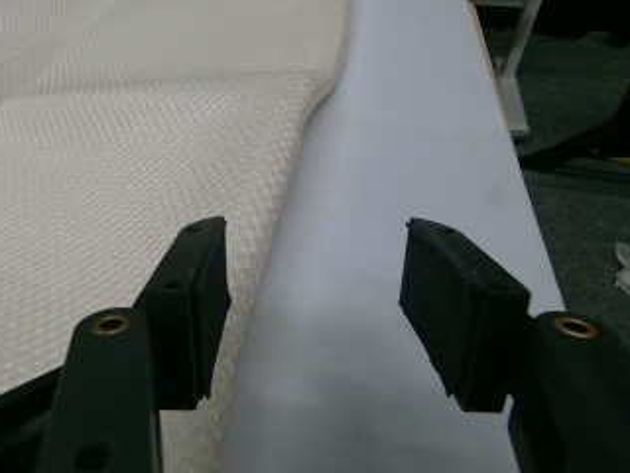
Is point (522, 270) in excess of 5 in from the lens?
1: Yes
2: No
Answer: 1
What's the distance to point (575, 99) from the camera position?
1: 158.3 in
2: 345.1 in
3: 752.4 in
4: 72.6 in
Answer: 4
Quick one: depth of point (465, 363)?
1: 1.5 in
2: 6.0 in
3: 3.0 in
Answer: 3
